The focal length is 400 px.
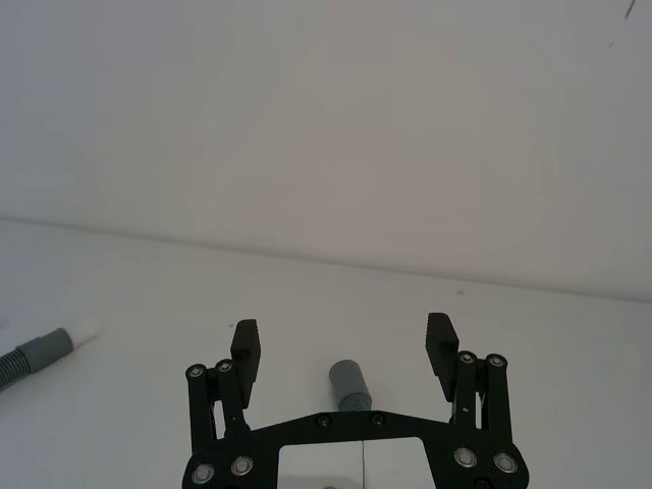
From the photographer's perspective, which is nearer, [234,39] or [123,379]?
[123,379]

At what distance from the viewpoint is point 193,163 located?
20.79 inches

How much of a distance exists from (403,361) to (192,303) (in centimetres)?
23.8

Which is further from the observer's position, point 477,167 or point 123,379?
point 477,167

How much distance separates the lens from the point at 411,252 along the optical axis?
1.783 ft

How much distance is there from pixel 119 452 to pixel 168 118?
37.8 cm

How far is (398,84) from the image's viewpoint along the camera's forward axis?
1.446 ft

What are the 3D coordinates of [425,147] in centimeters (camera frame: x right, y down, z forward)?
(11.5, -11.5, 47.2)

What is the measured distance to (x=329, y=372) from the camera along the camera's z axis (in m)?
0.35

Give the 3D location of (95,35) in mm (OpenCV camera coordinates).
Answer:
(-272, -245, 463)

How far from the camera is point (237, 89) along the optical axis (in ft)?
1.54

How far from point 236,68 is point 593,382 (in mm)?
498

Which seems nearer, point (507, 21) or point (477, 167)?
point (507, 21)

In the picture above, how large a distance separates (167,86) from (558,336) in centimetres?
53.5

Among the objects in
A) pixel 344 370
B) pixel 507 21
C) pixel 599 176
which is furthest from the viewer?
pixel 599 176

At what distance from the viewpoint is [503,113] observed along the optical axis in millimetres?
441

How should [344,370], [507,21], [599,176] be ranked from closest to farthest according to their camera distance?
1. [344,370]
2. [507,21]
3. [599,176]

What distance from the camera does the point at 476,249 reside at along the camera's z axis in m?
0.53

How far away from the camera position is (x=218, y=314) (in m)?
0.43

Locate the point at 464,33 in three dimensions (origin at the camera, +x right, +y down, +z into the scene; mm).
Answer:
(140, -217, 408)

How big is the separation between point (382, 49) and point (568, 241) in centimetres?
33.1

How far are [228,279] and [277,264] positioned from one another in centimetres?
6.6

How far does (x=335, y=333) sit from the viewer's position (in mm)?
418
